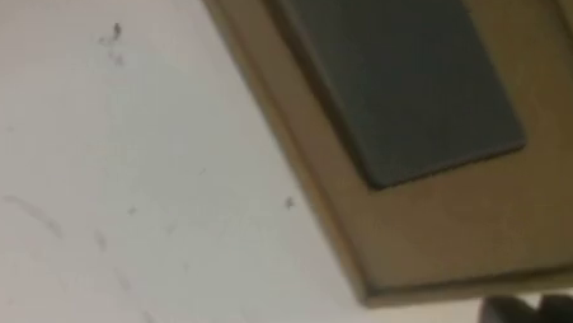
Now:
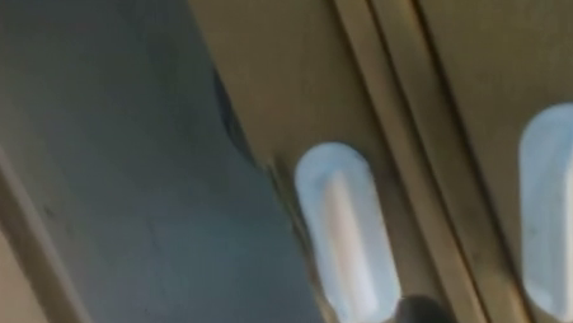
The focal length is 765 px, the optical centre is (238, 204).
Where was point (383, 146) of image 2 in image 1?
out of view
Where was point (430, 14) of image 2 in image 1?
out of view
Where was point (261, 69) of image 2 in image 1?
out of view
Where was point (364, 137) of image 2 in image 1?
out of view
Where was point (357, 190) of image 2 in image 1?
out of view
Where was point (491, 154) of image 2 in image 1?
out of view
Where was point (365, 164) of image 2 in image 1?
out of view
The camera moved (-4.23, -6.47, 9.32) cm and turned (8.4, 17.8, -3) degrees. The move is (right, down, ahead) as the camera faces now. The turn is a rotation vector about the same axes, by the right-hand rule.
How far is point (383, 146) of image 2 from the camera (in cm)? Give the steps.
Same point in image 1: out of view, so can't triangulate
Depth by eye ≈ 15.3 cm
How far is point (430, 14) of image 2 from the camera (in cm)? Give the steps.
Same point in image 1: out of view, so can't triangulate
Depth by eye ≈ 14.0 cm
